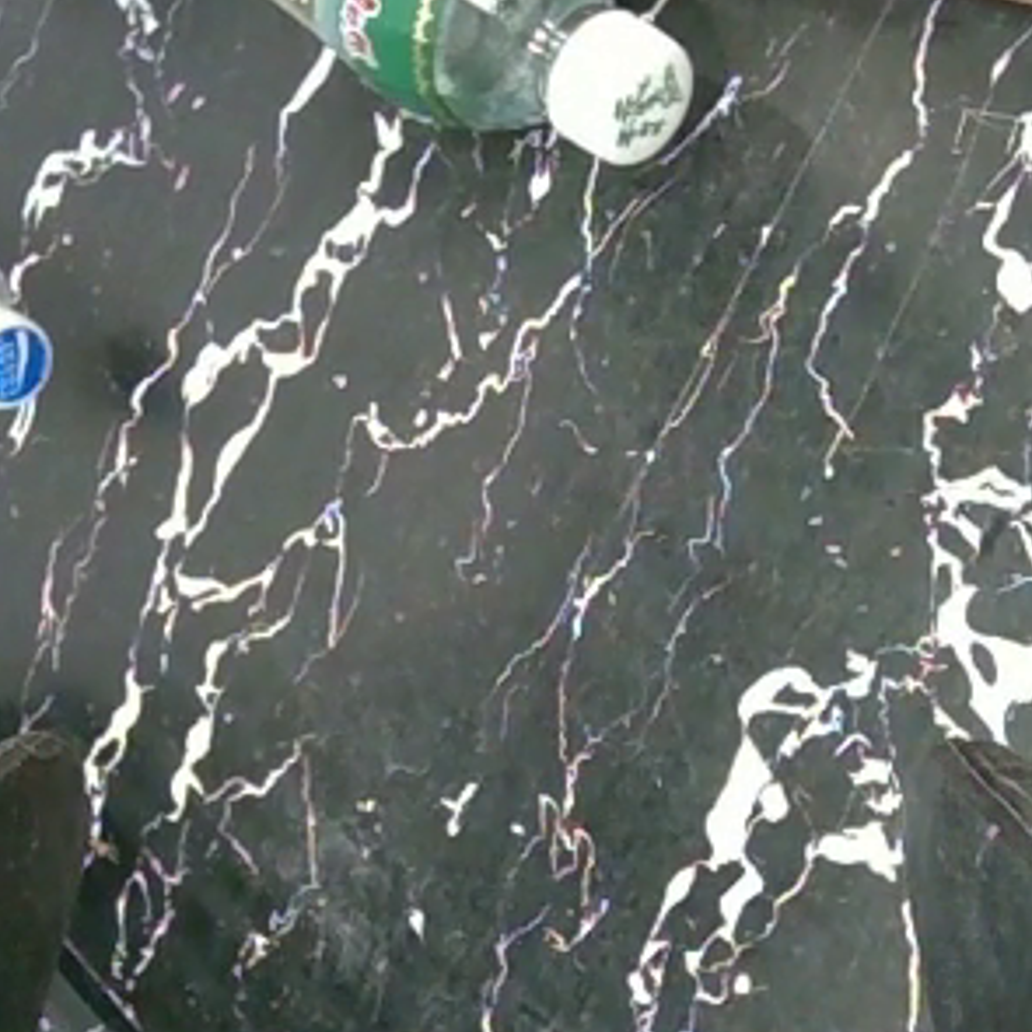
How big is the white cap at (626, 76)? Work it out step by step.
Actual size ≈ 3.0 cm
Edge pixels: (586, 147), (654, 29)
Apparent size = √((654 - 586)² + (147 - 29)²) = 136 px
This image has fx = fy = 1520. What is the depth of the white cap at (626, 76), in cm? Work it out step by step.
Depth = focal length × actual size / apparent size = 1520 × 3.0 / 136 = 33.5 cm
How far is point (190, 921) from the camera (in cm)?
46.0
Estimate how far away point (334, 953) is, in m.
0.426
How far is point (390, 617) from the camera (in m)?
0.418
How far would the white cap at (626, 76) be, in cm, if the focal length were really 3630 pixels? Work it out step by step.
Depth = focal length × actual size / apparent size = 3630 × 3.0 / 136 = 80.1 cm
